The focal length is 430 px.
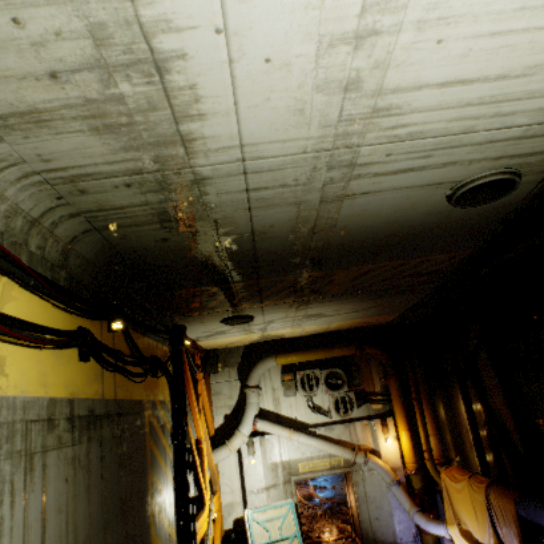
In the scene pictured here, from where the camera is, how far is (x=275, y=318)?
1137 centimetres

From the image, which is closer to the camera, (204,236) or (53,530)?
(53,530)

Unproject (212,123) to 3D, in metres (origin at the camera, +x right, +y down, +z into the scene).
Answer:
(-0.47, -1.16, 3.33)

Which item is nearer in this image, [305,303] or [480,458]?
[305,303]

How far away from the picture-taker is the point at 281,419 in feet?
47.8

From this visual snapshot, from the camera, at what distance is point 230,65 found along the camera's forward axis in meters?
2.81

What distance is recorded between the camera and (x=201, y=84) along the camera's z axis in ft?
9.61

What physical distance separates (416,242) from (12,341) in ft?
18.7

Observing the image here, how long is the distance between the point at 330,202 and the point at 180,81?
8.34 feet

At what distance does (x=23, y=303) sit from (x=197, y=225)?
6.62 ft

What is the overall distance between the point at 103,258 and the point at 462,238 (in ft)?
18.2

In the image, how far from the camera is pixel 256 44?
2.67 meters

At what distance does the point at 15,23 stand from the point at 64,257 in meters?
2.86

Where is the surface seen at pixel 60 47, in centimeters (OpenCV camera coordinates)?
(-123, -131, 250)

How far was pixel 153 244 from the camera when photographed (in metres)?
5.44

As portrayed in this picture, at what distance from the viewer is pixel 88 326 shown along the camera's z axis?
5.23 m

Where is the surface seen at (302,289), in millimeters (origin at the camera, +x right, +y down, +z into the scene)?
(632, 362, 8753)

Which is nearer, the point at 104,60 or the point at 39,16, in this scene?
the point at 39,16

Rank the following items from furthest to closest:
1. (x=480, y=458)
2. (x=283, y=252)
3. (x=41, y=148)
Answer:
1. (x=480, y=458)
2. (x=283, y=252)
3. (x=41, y=148)

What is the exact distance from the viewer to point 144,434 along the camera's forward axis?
22.3 feet

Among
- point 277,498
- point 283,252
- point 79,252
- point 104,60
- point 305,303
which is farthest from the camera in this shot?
point 277,498

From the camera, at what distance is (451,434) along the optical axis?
14394 millimetres

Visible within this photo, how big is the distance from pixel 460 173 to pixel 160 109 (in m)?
3.36
